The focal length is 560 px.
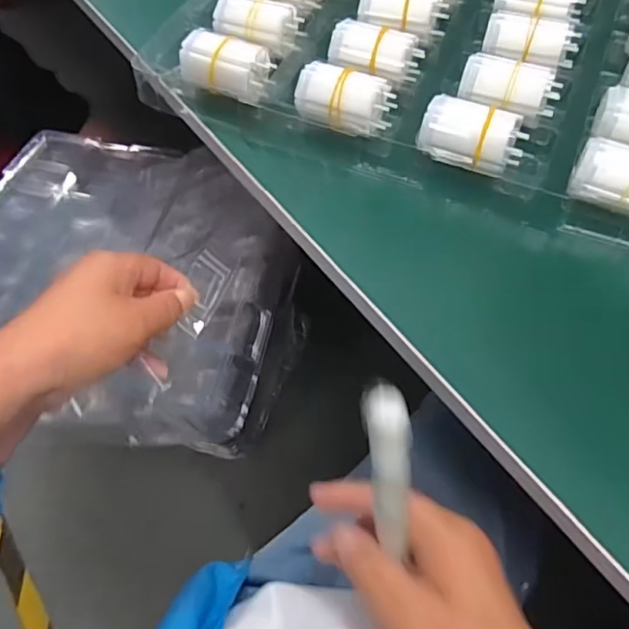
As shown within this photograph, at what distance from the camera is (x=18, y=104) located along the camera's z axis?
1016mm

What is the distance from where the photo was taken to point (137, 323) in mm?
331

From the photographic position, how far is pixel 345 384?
1.037 meters

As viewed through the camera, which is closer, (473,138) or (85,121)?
(473,138)

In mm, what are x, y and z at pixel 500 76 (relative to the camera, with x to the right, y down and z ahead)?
(124, -158, 367)

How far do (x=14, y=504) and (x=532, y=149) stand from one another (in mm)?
999

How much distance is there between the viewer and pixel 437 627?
0.254 metres

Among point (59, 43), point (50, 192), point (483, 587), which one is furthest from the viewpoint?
point (59, 43)

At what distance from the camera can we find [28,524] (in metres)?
0.974

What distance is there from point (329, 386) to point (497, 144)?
0.727 metres

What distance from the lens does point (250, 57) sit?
0.383 m

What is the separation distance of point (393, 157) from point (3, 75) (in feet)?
2.940

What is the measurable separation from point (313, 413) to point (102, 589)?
0.433m

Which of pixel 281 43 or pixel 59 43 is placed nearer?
pixel 281 43

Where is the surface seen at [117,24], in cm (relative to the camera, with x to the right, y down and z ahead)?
(-23.6, -34.8, 66.5)

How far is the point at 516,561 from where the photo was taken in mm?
465

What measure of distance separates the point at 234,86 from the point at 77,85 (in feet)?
2.765

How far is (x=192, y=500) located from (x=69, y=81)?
80.9 centimetres

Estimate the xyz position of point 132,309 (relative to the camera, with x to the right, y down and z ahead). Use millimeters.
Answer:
(-107, -3, 331)

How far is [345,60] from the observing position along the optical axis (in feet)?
1.302

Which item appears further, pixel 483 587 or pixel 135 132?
pixel 135 132

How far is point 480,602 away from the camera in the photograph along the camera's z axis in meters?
0.255

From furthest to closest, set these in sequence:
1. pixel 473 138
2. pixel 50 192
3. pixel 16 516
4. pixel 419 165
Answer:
pixel 16 516, pixel 50 192, pixel 419 165, pixel 473 138
